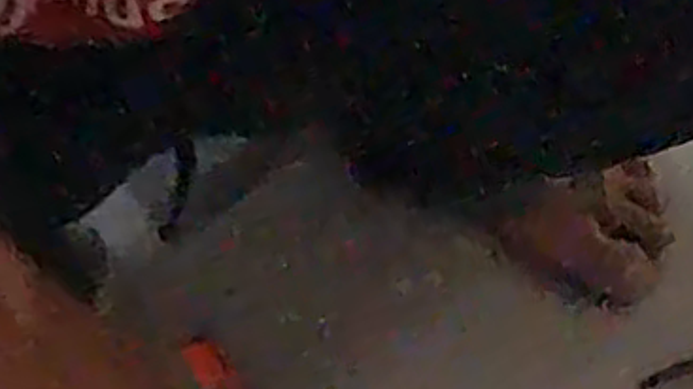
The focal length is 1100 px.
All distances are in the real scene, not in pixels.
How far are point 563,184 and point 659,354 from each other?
0.377ft

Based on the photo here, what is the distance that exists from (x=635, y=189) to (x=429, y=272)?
0.430 ft

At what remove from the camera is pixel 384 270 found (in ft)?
2.059

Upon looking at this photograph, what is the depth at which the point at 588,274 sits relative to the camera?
624 mm

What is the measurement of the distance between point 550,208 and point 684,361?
0.387ft

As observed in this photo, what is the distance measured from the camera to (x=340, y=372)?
1.972 feet

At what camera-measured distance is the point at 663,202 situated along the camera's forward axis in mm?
623

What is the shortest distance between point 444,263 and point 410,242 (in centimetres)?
2.3

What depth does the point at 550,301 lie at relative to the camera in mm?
623

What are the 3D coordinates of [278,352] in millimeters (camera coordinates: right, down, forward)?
(-37, 85, 597)

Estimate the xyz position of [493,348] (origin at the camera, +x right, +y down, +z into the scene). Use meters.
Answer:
(0.083, 0.087, 0.615)

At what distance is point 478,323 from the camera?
24.45 inches

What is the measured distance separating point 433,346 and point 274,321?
9.0 cm

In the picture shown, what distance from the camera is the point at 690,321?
1.974 feet

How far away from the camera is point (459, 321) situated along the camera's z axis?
62.0 centimetres

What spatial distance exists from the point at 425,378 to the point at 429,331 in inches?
1.08

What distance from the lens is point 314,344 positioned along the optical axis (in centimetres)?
60.5

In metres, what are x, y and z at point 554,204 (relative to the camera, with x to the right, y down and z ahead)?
(0.122, 0.006, 0.637)
